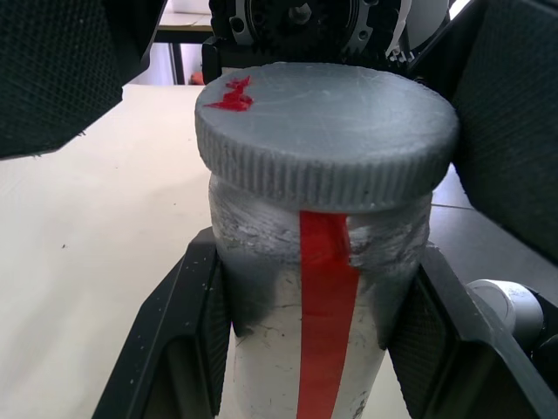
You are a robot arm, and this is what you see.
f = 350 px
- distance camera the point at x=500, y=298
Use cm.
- 34.8 centimeters.
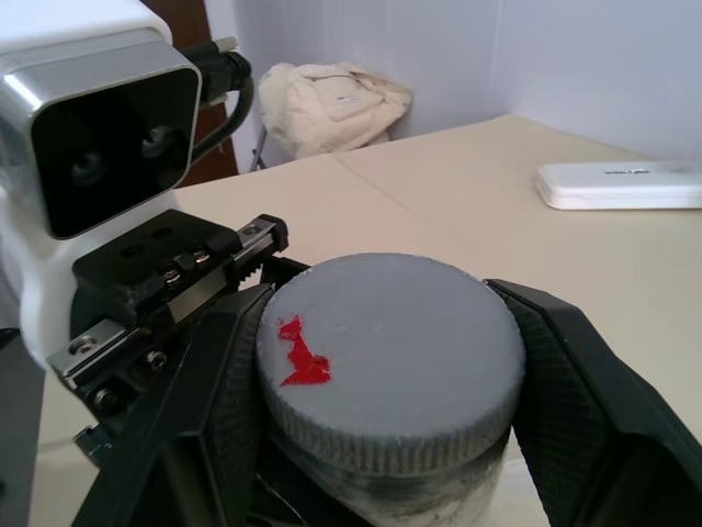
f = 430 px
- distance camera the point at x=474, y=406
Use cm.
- 6.6 centimeters.
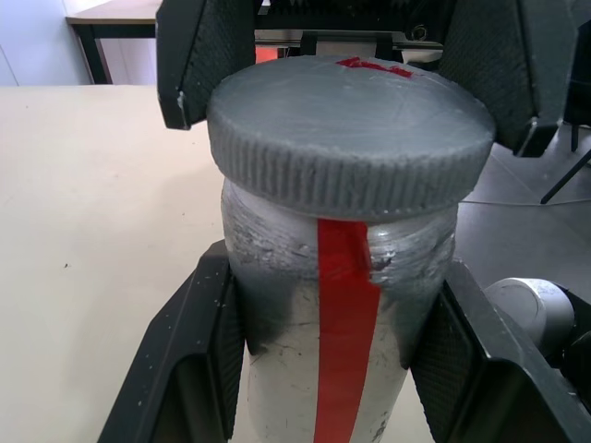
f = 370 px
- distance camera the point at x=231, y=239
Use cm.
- 6.7 centimeters.
